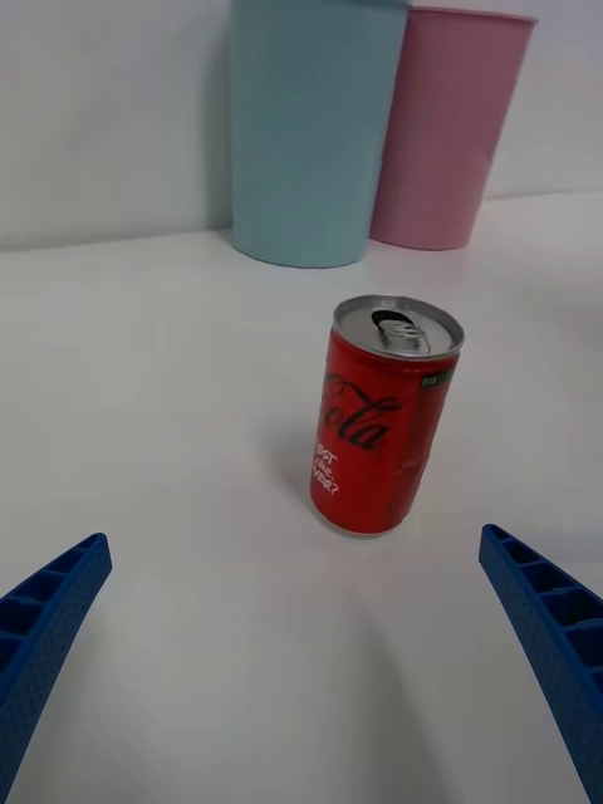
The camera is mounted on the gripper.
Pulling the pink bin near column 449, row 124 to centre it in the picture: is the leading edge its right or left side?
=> left
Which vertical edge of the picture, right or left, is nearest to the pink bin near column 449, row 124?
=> right
